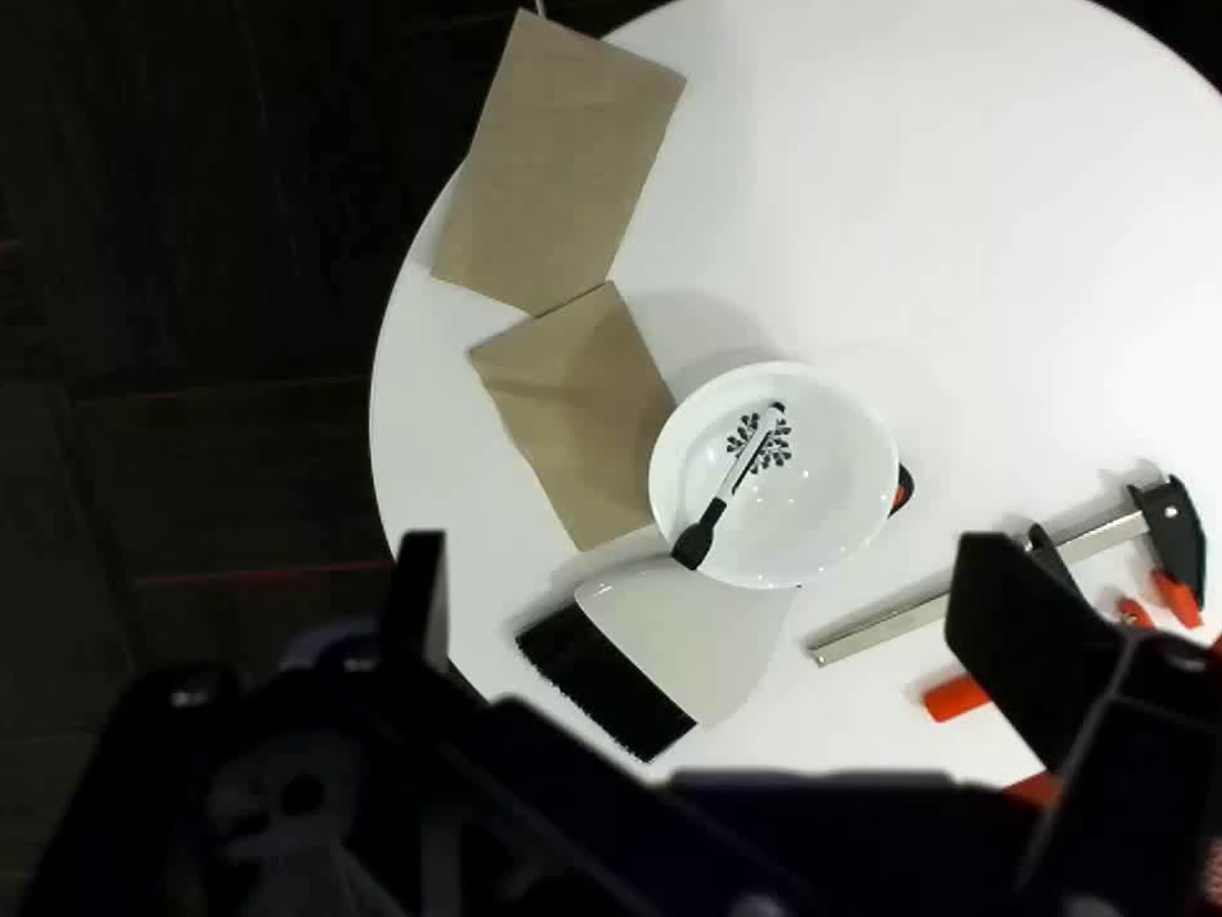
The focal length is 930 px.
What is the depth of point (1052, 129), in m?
0.54
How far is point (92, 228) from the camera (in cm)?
131.3
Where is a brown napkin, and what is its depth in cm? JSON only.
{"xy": [583, 99], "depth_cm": 54.2}
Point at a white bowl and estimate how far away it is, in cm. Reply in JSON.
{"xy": [810, 507], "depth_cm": 60.9}
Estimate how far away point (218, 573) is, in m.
1.52
